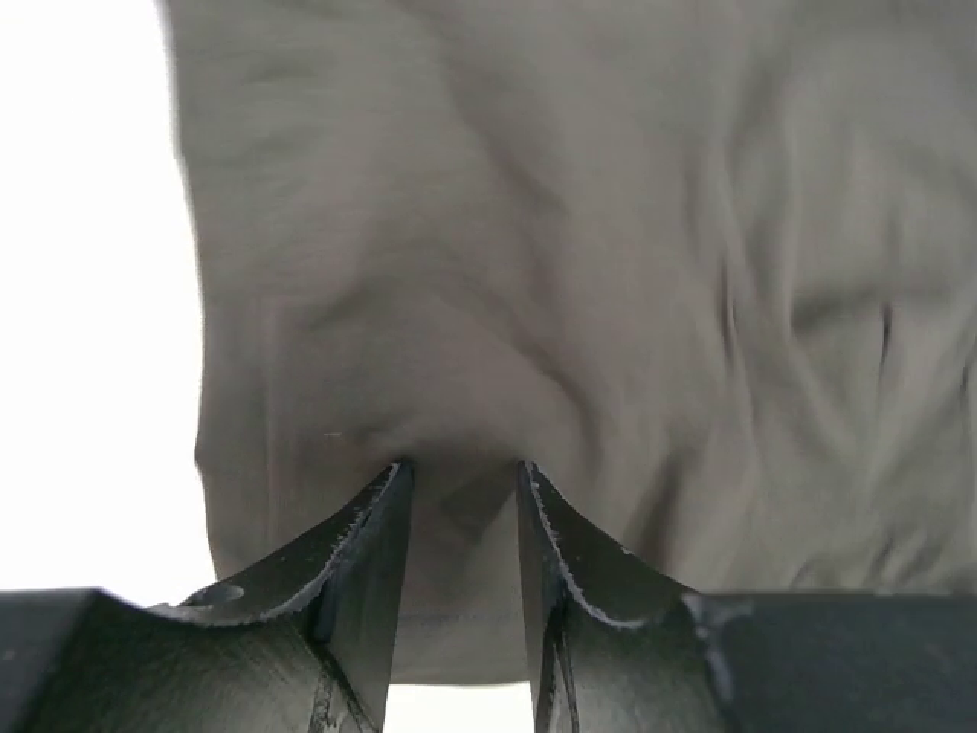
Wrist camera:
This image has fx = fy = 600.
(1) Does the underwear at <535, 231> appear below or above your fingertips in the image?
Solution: above
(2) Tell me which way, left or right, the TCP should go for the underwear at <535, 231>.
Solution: right
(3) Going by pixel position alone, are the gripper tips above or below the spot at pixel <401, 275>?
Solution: below
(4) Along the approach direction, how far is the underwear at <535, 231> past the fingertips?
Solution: ~0.042 metres
